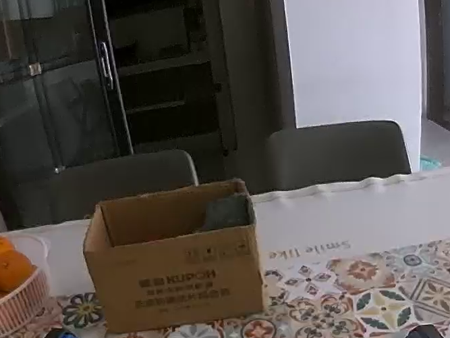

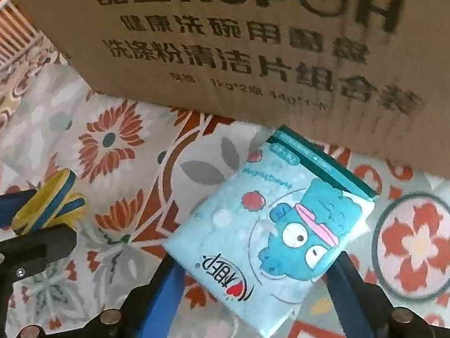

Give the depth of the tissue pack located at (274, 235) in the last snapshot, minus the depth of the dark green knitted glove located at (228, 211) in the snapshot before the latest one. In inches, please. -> -20.6
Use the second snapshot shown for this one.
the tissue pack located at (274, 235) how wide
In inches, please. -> 2.4
